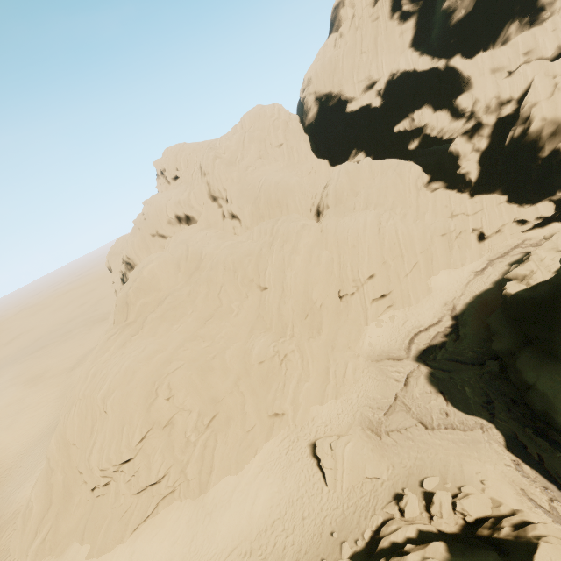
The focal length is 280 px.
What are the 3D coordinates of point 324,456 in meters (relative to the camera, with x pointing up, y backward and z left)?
(-12.55, -20.03, -3.16)

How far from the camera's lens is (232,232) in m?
40.5

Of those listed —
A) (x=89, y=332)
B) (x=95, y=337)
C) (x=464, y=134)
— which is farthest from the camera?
(x=89, y=332)

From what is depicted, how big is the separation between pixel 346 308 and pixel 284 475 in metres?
16.9

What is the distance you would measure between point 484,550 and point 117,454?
20709 millimetres

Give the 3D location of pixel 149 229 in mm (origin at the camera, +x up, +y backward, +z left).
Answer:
(8009, -43812, 20469)

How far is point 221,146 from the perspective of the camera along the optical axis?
44594 mm

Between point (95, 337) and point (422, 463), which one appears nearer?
point (422, 463)

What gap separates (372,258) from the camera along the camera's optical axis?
29.6 meters

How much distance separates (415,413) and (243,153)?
1644 inches

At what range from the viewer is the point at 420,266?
32.5 meters

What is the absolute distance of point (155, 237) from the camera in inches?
1745

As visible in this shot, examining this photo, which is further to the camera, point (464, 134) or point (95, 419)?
point (464, 134)

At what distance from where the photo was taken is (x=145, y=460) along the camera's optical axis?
19953 mm

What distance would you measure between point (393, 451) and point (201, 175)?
140ft

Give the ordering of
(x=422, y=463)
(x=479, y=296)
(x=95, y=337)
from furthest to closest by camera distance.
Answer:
(x=95, y=337) > (x=479, y=296) > (x=422, y=463)

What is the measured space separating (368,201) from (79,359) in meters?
53.7

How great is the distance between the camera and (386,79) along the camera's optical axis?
39469 mm

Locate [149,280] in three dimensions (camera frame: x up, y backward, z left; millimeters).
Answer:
(-44, -28094, 13125)

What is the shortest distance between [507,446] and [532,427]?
82.9 inches

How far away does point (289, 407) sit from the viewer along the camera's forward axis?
2434 centimetres

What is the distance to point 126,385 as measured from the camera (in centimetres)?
2031

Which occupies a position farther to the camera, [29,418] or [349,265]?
[29,418]
